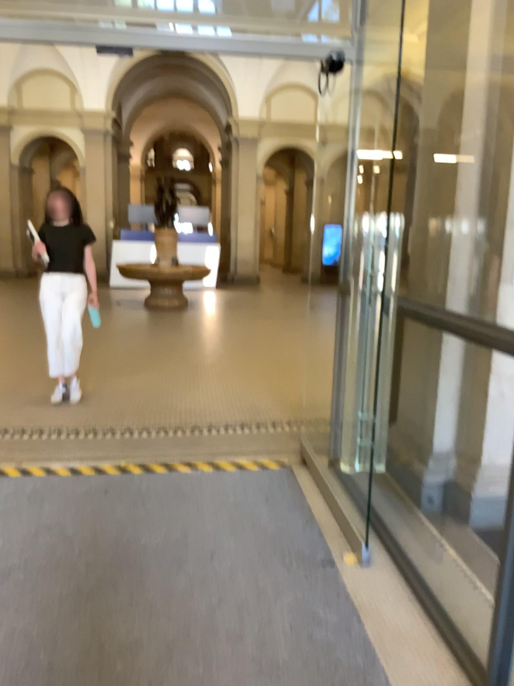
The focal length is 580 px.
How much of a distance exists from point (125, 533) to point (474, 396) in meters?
1.90

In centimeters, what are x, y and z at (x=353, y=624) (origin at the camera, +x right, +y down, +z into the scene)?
(36, 107, 218)

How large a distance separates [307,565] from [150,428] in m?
2.06

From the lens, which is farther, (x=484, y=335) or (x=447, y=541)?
(x=447, y=541)

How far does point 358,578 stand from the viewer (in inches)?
97.5

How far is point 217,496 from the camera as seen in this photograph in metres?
3.23

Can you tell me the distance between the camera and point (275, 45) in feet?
10.5

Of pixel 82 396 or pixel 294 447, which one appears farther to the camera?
pixel 82 396

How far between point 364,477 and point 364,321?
956 millimetres

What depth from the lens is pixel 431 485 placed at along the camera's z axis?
3.13 meters

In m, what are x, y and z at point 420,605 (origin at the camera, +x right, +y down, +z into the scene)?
(0.65, 1.06, 2.30)

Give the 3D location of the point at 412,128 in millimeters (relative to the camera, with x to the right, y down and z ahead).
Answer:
(828, -1140, 3098)

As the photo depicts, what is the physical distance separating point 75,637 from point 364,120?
2.99 m

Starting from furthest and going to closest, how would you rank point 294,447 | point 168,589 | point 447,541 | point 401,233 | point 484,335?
point 294,447 → point 401,233 → point 447,541 → point 168,589 → point 484,335

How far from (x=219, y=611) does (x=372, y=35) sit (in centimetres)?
306

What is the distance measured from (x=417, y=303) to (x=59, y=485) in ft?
7.45

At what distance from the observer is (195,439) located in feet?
13.6

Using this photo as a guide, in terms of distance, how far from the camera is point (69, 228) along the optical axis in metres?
4.61

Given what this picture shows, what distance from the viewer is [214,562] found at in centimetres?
256

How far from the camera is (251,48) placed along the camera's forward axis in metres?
3.19

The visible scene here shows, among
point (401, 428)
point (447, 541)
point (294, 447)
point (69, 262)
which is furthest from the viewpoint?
point (69, 262)

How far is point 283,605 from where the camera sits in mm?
2279

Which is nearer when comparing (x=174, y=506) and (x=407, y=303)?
(x=407, y=303)
